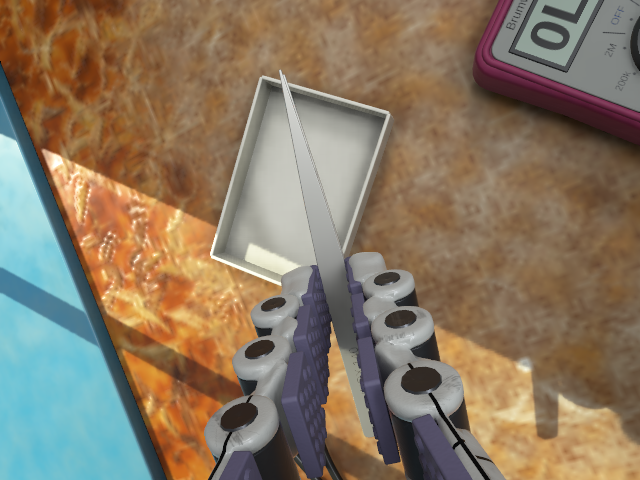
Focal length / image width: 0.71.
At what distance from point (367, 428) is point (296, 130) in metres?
0.112

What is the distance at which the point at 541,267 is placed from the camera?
0.225 meters

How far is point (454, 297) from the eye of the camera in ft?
0.778

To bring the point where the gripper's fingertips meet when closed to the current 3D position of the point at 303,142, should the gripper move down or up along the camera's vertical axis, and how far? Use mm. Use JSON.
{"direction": "up", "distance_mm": 55}

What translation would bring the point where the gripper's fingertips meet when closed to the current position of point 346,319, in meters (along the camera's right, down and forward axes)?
(0.003, 0.005, 0.017)

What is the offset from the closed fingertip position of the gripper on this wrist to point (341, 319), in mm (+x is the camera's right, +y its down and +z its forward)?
(2, 5, 17)

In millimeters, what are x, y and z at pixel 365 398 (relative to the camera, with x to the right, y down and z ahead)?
(10, 33, 97)

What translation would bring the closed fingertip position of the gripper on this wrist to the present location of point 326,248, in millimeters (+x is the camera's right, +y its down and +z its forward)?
(-4, -20, 11)

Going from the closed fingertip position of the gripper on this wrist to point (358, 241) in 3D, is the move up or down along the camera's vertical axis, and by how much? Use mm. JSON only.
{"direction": "up", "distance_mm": 22}

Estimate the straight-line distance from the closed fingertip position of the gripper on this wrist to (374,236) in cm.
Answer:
10.4

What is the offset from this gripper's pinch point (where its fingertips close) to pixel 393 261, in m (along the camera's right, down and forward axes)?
(0.033, -0.012, 0.096)

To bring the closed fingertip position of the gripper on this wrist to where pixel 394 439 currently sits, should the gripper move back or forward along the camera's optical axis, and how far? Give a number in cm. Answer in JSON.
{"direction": "back", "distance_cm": 5.0}

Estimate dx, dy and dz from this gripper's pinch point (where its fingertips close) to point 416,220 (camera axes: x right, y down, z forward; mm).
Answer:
(44, -33, 91)

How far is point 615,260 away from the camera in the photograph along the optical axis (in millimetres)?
216

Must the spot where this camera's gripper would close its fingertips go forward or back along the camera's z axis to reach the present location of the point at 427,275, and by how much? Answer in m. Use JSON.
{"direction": "forward", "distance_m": 0.092}

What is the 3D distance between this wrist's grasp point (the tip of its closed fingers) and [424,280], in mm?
105

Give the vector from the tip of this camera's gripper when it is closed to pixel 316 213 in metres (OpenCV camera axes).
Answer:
(-0.007, -0.032, 0.009)

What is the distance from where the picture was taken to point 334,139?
0.245 meters
